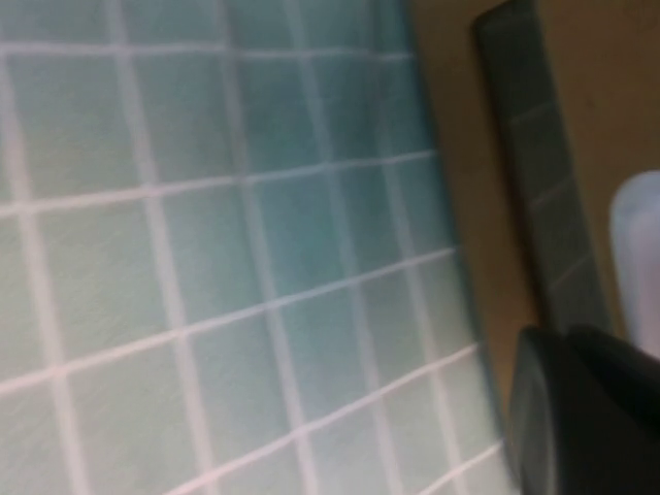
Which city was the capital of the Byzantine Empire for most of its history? Constantinople was the capital of the Byzantine Empire for most of its history.
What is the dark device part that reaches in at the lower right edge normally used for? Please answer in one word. Grasping
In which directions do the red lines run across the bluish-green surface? The lines are white rather than red, and they cross one another to form a grid.
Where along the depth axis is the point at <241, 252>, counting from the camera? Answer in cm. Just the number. 26.3
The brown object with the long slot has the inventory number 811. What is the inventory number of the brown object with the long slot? Inventory number 811
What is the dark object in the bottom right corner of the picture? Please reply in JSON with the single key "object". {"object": "gripper finger"}
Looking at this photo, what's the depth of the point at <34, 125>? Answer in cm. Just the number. 21.7
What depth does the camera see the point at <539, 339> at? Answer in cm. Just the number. 10.6
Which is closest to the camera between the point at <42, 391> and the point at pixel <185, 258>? point at <42, 391>
